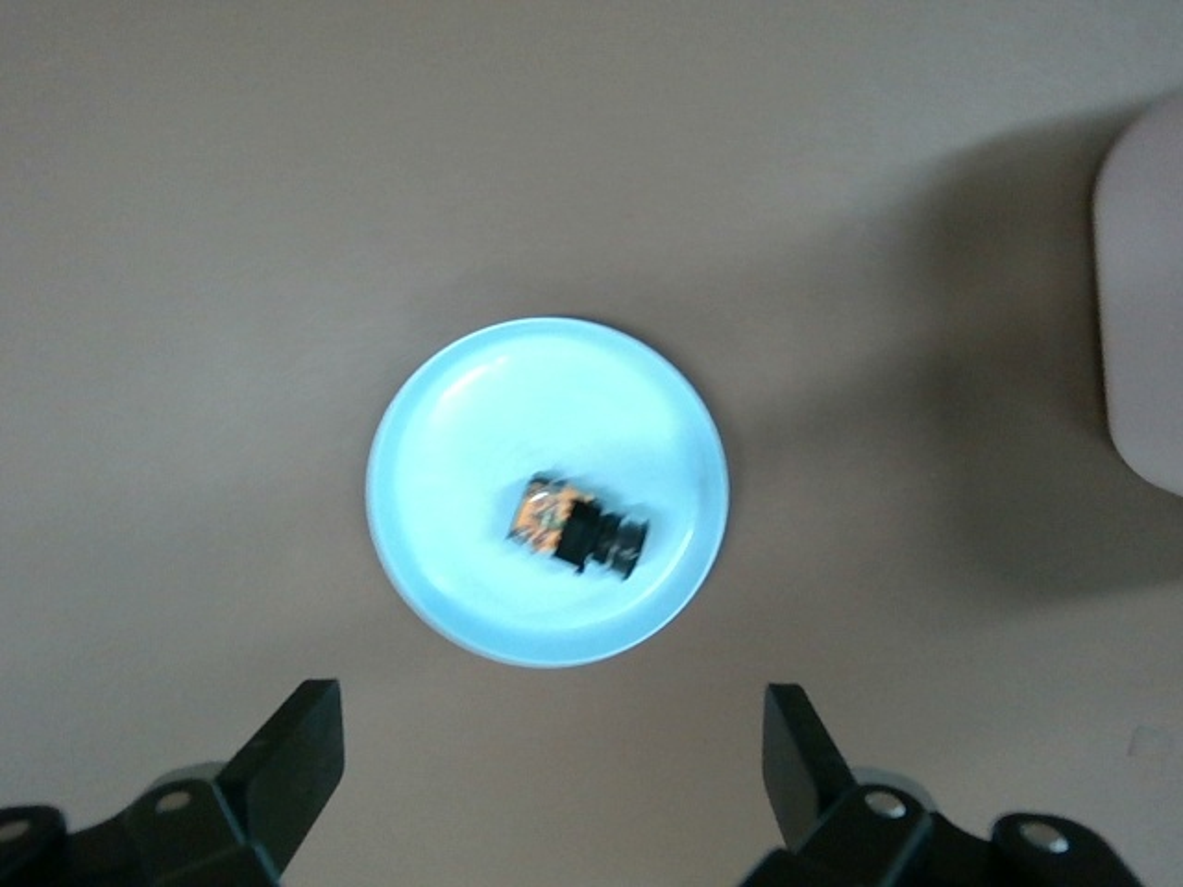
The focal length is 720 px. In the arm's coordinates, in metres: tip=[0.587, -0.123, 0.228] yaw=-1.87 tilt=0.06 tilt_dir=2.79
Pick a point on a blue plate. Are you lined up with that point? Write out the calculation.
Blue plate: pixel (444, 416)
Spot straight below the gripper: (578, 518)
Error right in the image: about -0.069 m
Error up in the image: about 0.050 m
Image right, in the arm's axes = (cos(yaw), sin(yaw)) = (cos(-1.87), sin(-1.87)) = (-0.295, -0.956)
Image up, in the arm's axes = (-sin(yaw), cos(yaw)) = (0.956, -0.295)
Move = error right * image right + error up * image up = -0.069 * (-0.295, -0.956) + 0.050 * (0.956, -0.295) = (0.068, 0.051) m
Goal = tip + move = (0.587, -0.123) + (0.068, 0.051) = (0.655, -0.072) m
Distance to move = sqrt(0.068^2 + 0.051^2) = 0.085 m
Lined up (within 0.02 m)? 0.085 >= 0.02, so no
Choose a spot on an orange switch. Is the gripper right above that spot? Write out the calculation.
Orange switch: pixel (575, 529)
Spot straight below the gripper: (578, 518)
Error right in the image: about -0.001 m
Error up in the image: about -0.006 m
Image right, in the arm's axes = (cos(yaw), sin(yaw)) = (cos(-1.87), sin(-1.87)) = (-0.295, -0.956)
Image up, in the arm's axes = (-sin(yaw), cos(yaw)) = (0.956, -0.295)
Move = error right * image right + error up * image up = -0.001 * (-0.295, -0.956) + (-0.006) * (0.956, -0.295) = (-0.005, 0.003) m
Goal = tip + move = (0.587, -0.123) + (-0.005, 0.003) = (0.582, -0.120) m
Distance to move = sqrt((-0.005)^2 + 0.003^2) = 0.006 m
Lined up (within 0.02 m)? 0.006 < 0.02, so yes
